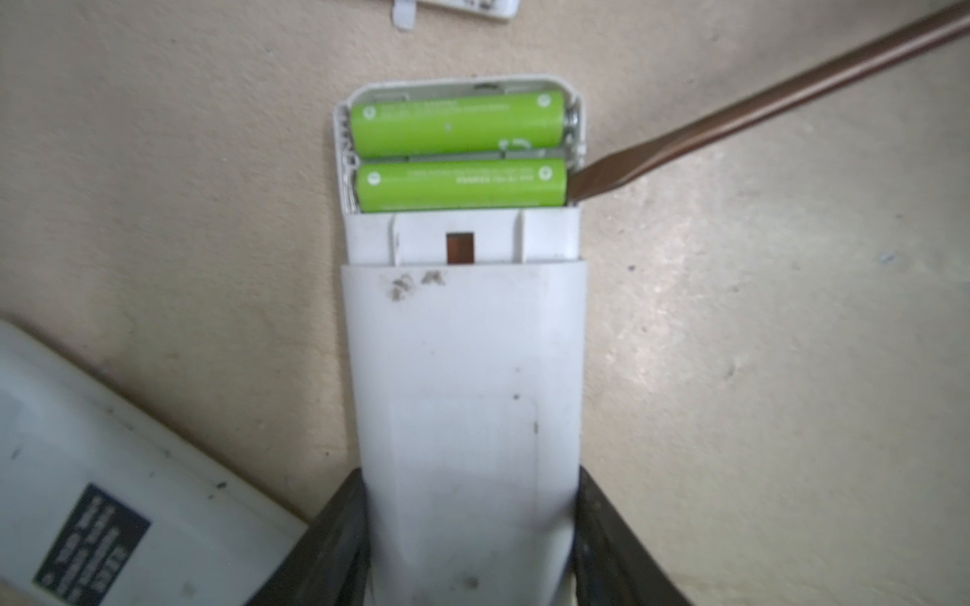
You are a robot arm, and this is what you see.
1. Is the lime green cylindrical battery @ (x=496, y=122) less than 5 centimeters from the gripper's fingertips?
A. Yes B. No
B.
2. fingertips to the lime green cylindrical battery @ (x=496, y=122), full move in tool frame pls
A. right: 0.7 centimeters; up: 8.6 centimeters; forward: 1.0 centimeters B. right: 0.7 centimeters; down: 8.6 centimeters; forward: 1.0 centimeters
A.
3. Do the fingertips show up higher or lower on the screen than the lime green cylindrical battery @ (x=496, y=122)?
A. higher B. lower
B.
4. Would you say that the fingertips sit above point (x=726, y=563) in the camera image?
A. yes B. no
A.
